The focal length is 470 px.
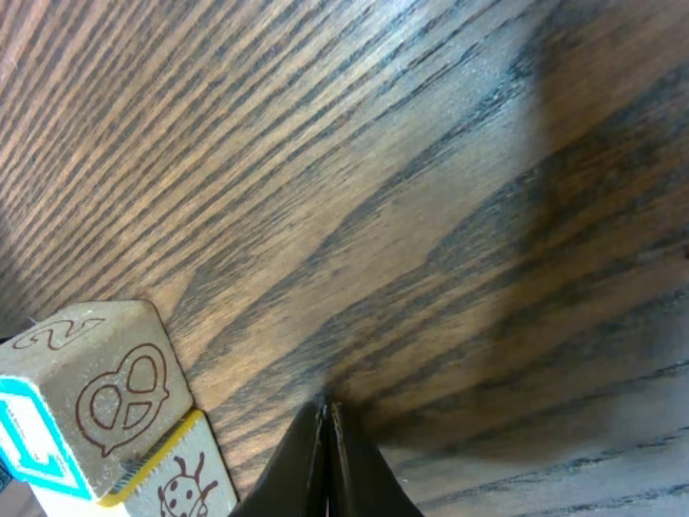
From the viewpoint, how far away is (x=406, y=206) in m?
0.071

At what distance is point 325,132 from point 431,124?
16 mm

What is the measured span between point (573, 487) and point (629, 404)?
0.020m

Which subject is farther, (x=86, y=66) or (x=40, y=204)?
(x=40, y=204)

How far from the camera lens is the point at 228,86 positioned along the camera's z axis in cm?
7.5

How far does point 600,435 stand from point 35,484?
4.40 inches

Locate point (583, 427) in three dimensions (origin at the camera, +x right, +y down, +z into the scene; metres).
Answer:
(0.038, 0.027, 0.075)

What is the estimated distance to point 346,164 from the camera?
0.237 feet

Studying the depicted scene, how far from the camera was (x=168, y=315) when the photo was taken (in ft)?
0.341

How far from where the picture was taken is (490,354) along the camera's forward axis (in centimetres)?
7.6

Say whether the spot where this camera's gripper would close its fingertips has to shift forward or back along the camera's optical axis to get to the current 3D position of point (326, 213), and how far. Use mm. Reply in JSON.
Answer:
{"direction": "back", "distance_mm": 18}

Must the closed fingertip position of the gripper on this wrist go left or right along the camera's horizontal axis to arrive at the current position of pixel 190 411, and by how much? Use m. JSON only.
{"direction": "left", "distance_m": 0.034}

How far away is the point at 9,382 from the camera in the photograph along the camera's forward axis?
8.4cm

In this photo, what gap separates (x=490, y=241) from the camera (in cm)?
6.9

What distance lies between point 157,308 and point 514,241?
0.256 ft

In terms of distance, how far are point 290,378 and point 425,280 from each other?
0.127ft

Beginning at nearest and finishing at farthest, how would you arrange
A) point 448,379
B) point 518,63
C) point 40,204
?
point 518,63, point 448,379, point 40,204

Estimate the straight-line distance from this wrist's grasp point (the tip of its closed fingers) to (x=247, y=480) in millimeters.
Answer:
39

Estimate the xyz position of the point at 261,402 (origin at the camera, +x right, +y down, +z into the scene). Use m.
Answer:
(-0.019, 0.032, 0.104)

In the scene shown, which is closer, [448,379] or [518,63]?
[518,63]

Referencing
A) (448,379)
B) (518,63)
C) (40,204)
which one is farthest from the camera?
(40,204)

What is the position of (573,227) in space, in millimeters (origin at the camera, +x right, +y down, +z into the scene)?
(31, -4, 64)

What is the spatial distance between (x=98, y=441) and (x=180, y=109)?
0.066 m

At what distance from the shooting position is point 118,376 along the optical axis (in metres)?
0.095

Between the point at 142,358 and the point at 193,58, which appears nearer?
the point at 193,58

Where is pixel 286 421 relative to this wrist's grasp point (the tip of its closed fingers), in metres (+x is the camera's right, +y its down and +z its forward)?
(-0.009, 0.002, 0.008)

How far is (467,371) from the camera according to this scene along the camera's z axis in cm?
7.9
